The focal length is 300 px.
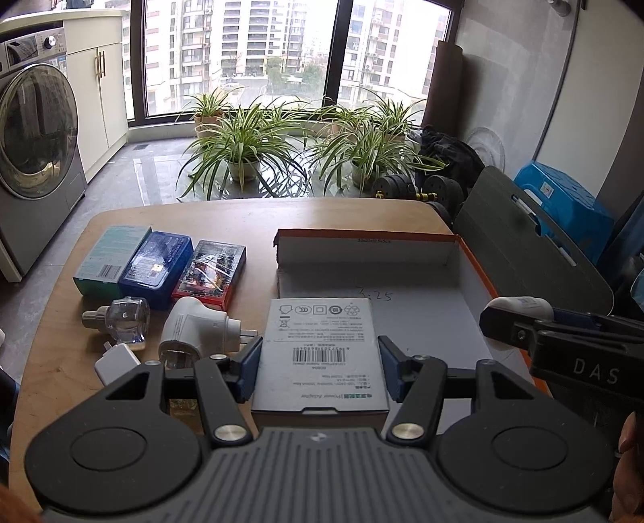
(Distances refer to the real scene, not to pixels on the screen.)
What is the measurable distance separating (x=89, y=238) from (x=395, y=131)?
1.46m

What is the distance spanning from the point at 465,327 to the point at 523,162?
3.975 ft

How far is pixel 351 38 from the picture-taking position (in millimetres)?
1343

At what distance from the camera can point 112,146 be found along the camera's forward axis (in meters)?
1.27

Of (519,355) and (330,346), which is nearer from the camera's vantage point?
(330,346)

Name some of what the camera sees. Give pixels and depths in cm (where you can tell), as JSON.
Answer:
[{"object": "orange-edged cardboard tray", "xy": [471, 257], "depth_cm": 32.8}, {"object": "clear glass bottle", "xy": [124, 326]}, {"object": "teal box", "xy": [110, 259], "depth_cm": 27.6}, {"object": "red packet", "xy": [211, 273], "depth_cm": 29.8}, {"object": "wooden table", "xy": [72, 346], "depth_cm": 22.6}, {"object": "small white charger", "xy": [116, 362], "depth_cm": 20.1}]

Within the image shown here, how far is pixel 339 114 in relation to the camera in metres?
1.41

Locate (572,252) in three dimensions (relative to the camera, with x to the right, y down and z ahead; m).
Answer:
(0.596, -0.054, 0.523)

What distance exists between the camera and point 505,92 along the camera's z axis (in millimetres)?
1068

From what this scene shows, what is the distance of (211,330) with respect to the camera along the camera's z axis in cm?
22.5

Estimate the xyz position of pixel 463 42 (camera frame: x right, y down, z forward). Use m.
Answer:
(0.865, -1.408, 1.252)

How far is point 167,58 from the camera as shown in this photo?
4.104 feet

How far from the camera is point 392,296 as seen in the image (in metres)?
0.33

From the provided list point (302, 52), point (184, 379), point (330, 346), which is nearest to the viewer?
point (184, 379)

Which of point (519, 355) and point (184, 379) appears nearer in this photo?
point (184, 379)

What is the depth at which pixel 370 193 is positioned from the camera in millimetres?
1199

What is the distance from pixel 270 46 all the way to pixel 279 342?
5.954ft

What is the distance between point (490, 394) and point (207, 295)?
26.1 cm
